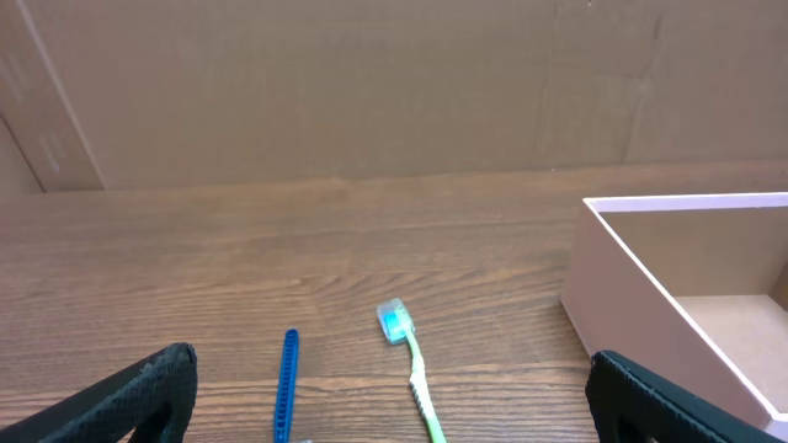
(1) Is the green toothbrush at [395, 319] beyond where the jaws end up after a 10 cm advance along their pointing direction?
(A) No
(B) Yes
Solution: (B) Yes
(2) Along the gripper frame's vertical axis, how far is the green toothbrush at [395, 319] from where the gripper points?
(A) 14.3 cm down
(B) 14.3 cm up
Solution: (A) 14.3 cm down
